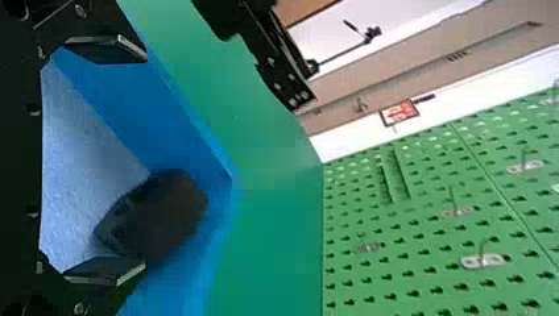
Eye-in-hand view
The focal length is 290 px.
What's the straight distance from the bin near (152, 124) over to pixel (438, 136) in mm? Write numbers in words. one thousand millimetres
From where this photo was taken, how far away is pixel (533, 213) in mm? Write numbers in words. six hundred sixty-two millimetres
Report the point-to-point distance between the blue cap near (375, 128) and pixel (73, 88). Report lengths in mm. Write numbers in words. not in view
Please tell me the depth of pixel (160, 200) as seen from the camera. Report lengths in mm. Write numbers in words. two hundred ninety-two millimetres
